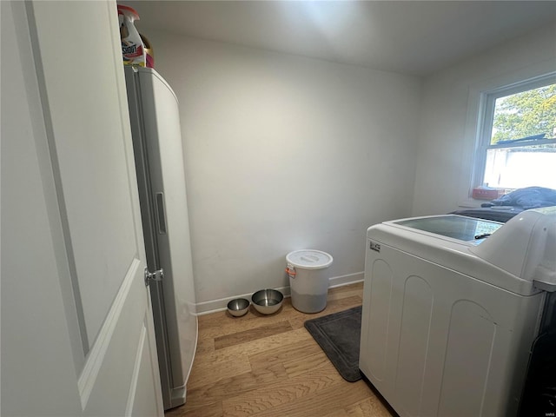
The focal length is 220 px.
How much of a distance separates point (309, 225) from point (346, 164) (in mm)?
744

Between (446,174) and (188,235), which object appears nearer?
(188,235)

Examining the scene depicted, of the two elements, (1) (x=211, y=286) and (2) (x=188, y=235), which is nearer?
(2) (x=188, y=235)

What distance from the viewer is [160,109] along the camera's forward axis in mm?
1046

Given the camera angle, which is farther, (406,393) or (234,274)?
(234,274)

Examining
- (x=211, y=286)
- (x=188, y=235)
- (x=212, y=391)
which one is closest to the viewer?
(x=212, y=391)

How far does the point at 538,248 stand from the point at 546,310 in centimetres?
22

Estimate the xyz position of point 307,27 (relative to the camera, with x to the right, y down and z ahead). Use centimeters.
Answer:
(22, -130, 159)

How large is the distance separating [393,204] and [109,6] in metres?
2.76

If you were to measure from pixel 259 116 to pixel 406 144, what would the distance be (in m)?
1.73

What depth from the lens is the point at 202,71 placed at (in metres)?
1.74

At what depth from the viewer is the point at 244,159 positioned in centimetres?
196

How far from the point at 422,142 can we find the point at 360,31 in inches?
57.5

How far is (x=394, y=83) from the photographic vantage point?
2.36m

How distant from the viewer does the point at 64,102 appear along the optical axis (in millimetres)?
326

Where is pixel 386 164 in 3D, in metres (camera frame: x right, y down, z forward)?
(1.21, -0.49, 2.48)

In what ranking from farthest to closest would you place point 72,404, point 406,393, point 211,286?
point 211,286 > point 406,393 > point 72,404

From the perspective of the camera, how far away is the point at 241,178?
1973 mm

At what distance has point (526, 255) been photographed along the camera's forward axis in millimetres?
647

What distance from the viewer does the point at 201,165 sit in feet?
6.07

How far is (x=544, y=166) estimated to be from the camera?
1712 mm

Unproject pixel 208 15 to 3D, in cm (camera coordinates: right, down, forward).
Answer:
(-46, -127, 146)

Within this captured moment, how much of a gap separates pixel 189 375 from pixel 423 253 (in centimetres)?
154
